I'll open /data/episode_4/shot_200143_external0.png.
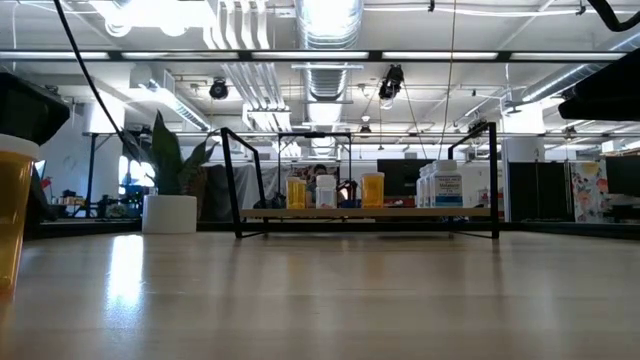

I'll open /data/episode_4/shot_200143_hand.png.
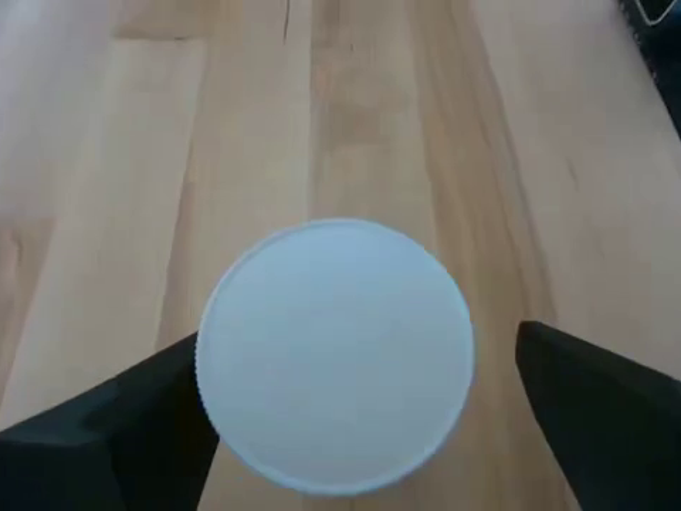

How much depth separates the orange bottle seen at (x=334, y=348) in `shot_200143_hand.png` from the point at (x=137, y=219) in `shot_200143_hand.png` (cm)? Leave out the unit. 13.0
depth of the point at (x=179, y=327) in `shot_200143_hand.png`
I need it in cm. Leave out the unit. 18.6
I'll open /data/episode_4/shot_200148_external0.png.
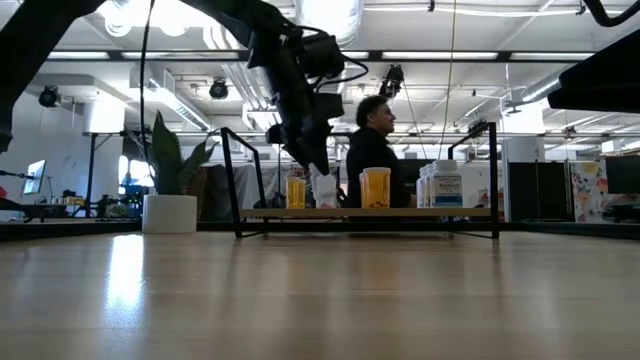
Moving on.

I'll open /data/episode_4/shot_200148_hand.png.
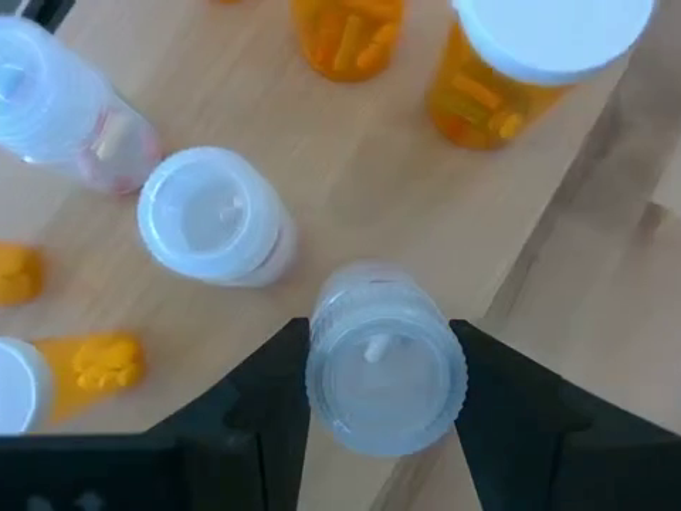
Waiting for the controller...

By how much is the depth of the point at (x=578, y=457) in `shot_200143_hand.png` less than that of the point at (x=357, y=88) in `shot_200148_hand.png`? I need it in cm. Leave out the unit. 11.5
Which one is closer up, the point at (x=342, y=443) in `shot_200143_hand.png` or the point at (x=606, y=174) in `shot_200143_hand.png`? point at (x=342, y=443) in `shot_200143_hand.png`
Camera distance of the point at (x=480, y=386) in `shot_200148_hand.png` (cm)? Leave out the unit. 8.3
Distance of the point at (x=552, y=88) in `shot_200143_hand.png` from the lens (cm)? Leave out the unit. 24.7
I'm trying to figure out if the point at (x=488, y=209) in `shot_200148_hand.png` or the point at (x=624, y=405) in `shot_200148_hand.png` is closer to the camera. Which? point at (x=488, y=209) in `shot_200148_hand.png`
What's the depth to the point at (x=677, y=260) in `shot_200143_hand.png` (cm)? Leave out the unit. 20.9
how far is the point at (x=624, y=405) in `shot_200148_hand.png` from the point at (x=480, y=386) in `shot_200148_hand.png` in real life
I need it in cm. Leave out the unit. 19.4
